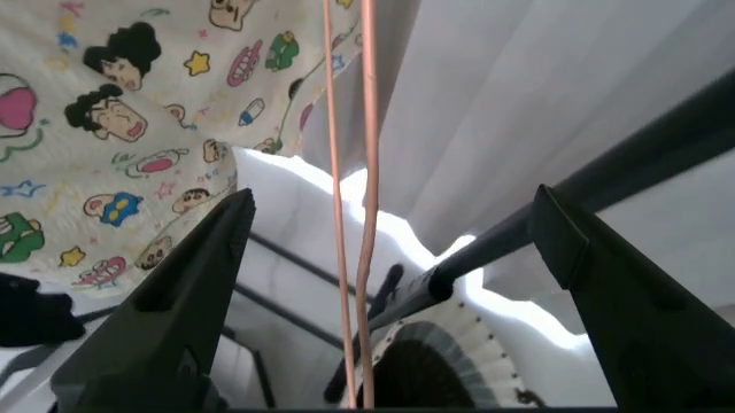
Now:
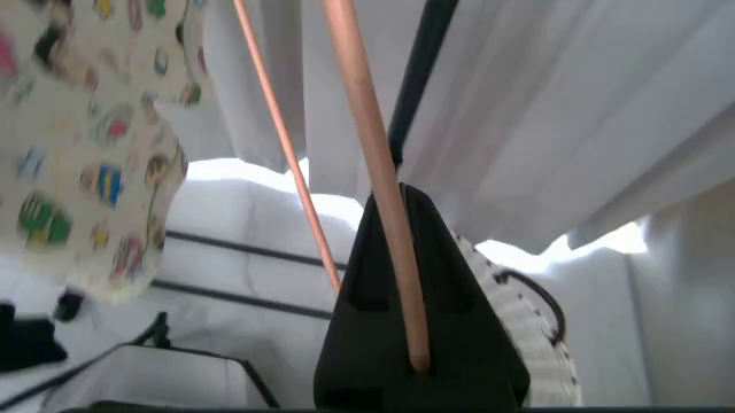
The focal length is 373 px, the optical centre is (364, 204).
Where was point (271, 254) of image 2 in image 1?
[300, 262]
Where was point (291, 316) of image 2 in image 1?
[301, 329]
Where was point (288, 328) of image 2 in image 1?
[295, 341]
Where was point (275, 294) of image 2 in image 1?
[292, 303]
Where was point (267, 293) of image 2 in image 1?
[285, 299]
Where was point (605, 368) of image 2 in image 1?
out of view
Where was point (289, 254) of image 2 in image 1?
[318, 267]
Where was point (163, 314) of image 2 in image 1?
hidden
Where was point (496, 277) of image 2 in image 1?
[517, 390]
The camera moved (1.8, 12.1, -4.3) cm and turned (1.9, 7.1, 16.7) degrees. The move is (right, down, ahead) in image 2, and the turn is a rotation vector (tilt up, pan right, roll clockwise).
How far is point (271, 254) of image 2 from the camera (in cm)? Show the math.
In image 1: (300, 262)
Lens distortion: small
With the camera's turn undone = (300, 262) rotated by (-1.9, -7.1, -16.7) degrees = (273, 300)
Parallax in y = 300 - 254 = 46 px
Pixels from centre = 300 - 204 = 96 px
Depth = (focal length * move down - pixels from centre * move ahead) / parallax = (373 * 12.1 - 96 * (-4.3)) / 46 = (4513.3 - (-412.8)) / 46 = 4926.1 / 46 = 107.1 cm
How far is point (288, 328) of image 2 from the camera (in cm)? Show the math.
In image 1: (295, 341)
Lens distortion: small
With the camera's turn undone = (295, 341) rotated by (-1.9, -7.1, -16.7) degrees = (292, 380)
Parallax in y = 380 - 328 = 52 px
Pixels from centre = 380 - 204 = 176 px
Depth = (focal length * move down - pixels from centre * move ahead) / parallax = (373 * 12.1 - 176 * (-4.3)) / 52 = (4513.3 - (-756.8)) / 52 = 5270.1 / 52 = 101.3 cm
